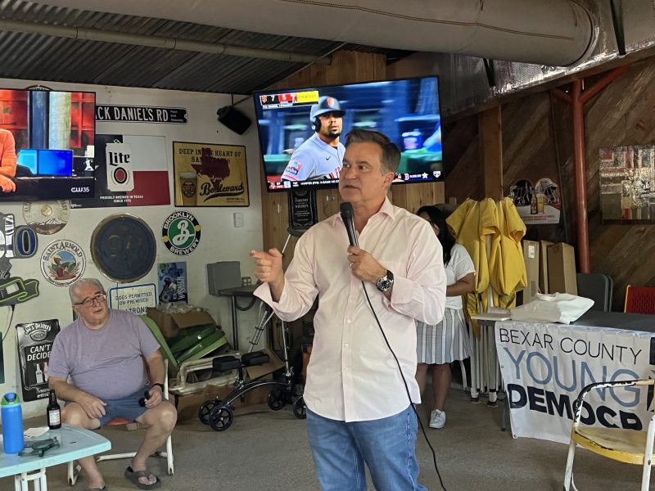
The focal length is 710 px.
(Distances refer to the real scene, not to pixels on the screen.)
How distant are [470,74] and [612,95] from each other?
117 centimetres

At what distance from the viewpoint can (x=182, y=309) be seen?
6.45 metres

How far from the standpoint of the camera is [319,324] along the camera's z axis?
229cm

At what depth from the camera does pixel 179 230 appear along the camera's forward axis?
6.85m

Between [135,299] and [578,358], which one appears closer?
[578,358]

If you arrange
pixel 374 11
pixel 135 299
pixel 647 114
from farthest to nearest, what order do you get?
1. pixel 135 299
2. pixel 647 114
3. pixel 374 11

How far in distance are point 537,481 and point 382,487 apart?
198 cm

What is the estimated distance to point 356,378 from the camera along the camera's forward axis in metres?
2.18

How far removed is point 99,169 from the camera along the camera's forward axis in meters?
6.38

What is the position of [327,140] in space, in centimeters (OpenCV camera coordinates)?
(0, -88, 593)

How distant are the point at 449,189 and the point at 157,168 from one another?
9.78ft

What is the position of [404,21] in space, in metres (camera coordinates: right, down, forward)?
(0.43, -1.25, 3.98)

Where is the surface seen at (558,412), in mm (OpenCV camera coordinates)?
(1392, 1003, 4277)

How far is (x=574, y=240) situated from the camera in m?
6.00

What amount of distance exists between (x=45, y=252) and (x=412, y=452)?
4.71 metres

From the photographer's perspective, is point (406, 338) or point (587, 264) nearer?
point (406, 338)

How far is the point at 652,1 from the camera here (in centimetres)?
459

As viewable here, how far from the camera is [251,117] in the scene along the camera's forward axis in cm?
728

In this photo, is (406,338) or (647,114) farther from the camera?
(647,114)

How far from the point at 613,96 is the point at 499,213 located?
4.38 feet

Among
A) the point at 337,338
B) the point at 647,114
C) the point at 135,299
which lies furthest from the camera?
the point at 135,299

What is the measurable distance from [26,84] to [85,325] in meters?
2.75

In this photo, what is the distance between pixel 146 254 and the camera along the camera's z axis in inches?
261
